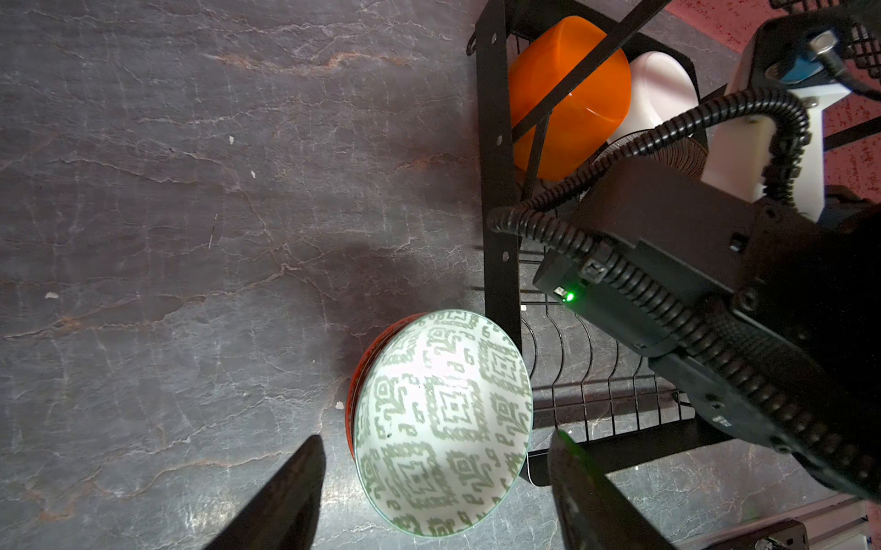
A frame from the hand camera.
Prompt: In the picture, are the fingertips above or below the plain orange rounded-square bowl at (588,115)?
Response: below

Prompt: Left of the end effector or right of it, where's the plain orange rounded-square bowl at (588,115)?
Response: right

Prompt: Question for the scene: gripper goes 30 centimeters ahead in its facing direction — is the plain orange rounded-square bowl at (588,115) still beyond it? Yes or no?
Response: no

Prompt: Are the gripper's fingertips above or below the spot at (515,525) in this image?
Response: above

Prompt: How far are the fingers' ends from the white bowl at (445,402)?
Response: roughly 4.7 inches

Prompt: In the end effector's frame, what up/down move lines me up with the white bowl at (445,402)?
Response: down by 3.2 inches

